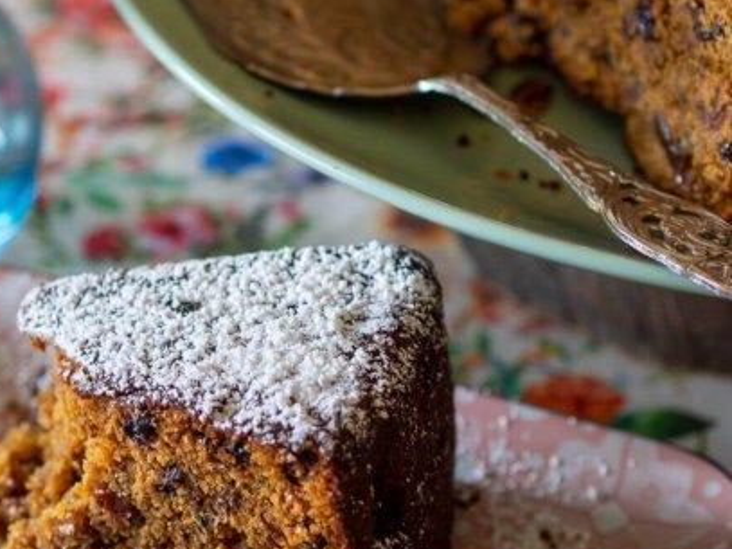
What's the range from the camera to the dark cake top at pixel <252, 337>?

48.5 cm.

